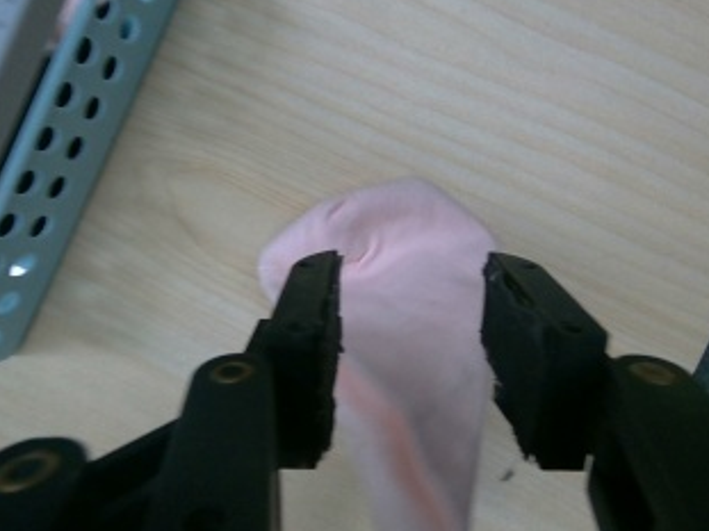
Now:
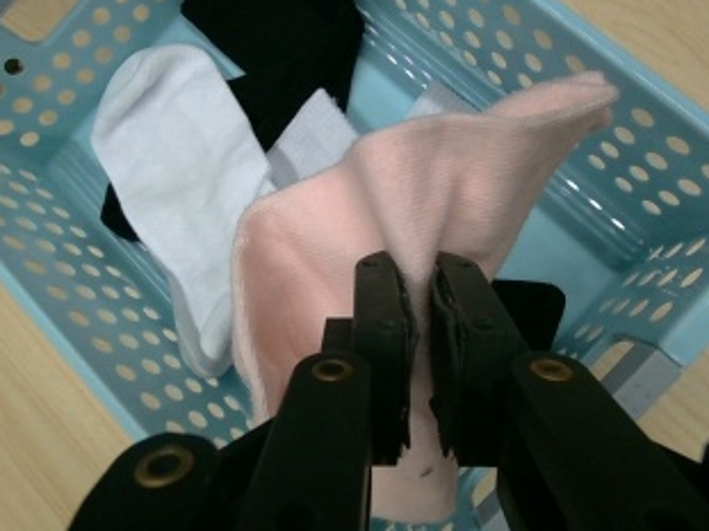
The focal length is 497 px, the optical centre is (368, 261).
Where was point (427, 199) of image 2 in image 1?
moved
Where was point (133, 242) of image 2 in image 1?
out of view
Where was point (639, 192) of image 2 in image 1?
out of view
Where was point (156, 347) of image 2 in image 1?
out of view
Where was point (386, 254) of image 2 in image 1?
moved
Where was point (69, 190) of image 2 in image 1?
out of view
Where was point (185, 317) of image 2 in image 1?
out of view
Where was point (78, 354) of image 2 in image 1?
out of view
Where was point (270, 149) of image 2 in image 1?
out of view
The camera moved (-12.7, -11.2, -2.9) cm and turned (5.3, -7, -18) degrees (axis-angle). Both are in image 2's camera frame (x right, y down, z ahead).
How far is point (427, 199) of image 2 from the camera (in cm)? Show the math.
Match in image 1: it moved, so can't triangulate
Estimated depth ≈ 10.9 cm
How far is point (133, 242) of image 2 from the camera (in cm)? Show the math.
Match in image 1: out of view, so can't triangulate
Estimated depth ≈ 27.1 cm
